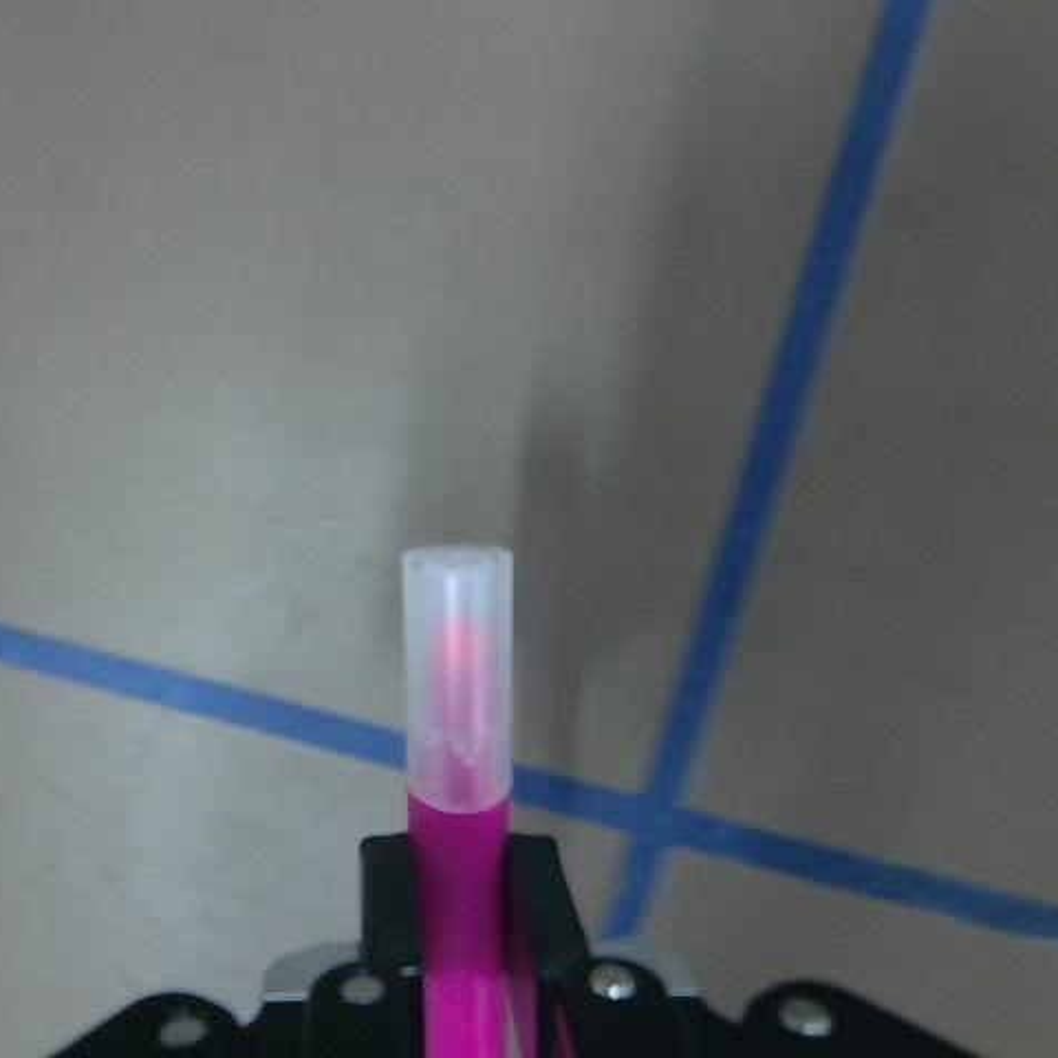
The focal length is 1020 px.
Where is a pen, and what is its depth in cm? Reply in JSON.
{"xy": [452, 585], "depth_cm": 15.0}
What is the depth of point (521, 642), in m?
0.258
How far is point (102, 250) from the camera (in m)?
0.257
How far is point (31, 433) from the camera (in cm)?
26.6
